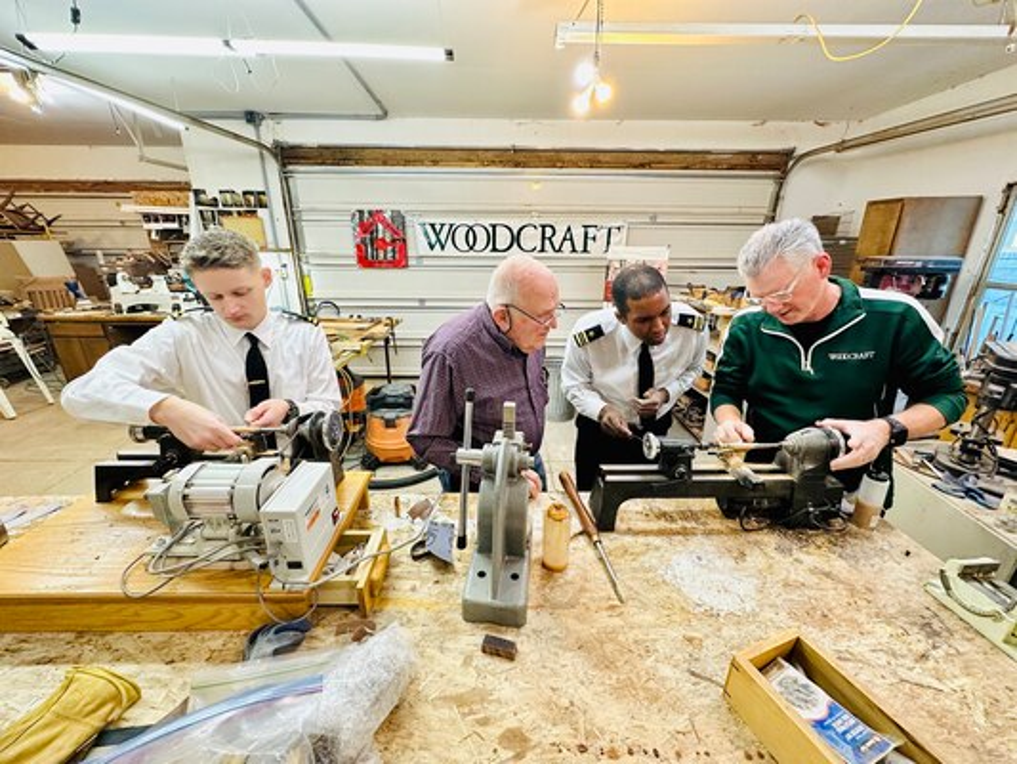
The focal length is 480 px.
width (the chisel) ... 3 centimetres.
physical length of the ceiling light fixture at x=224, y=48 ... 198 centimetres.
est. length of the white collared shirt at x=207, y=371 ... 84 centimetres.
Distance (the ceiling light fixture at x=224, y=48, the chisel at x=590, y=530) ... 262 centimetres.
